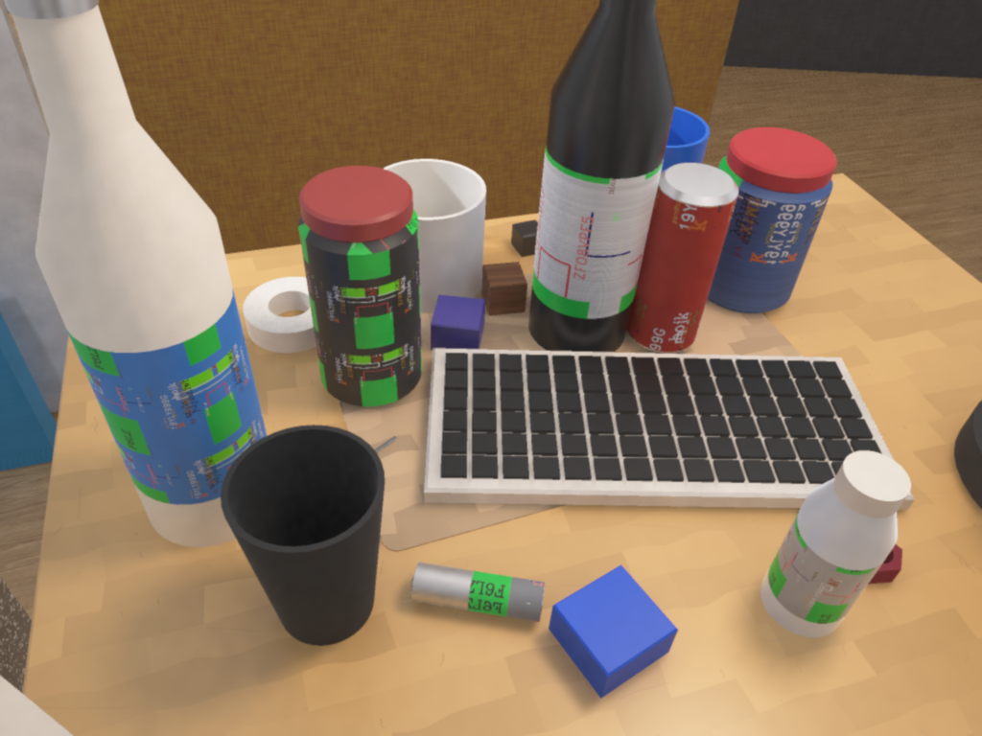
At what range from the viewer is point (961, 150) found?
9.500ft

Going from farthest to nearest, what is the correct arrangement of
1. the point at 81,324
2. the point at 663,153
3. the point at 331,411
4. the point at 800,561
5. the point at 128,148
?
the point at 331,411 > the point at 663,153 > the point at 800,561 > the point at 81,324 > the point at 128,148

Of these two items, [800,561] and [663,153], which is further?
[663,153]

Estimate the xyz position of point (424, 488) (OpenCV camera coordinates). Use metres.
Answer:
(-0.040, 0.072, 0.464)

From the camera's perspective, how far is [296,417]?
0.519 m

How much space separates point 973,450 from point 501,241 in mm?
393

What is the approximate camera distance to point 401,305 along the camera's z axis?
47.4cm

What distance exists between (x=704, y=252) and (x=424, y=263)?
201 mm

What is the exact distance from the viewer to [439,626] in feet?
1.354

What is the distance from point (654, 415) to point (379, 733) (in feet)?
0.846

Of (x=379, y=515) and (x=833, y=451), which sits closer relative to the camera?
(x=379, y=515)

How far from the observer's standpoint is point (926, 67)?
11.154 ft

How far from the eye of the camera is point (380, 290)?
0.457 metres

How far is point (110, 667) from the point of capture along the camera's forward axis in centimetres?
38.9

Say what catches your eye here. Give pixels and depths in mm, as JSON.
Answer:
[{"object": "jar", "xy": [362, 283], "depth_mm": 450}]

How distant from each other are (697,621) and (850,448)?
0.164m

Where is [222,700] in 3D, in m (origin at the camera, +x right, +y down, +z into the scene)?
(-0.132, 0.164, 0.379)

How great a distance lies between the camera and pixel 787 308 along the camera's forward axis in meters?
0.631
